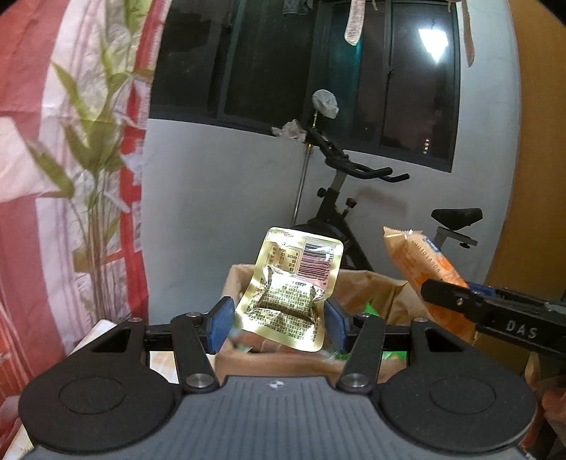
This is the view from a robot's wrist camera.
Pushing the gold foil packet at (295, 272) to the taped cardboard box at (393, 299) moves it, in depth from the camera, farther
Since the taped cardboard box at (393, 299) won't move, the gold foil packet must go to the right in the image to meet it.
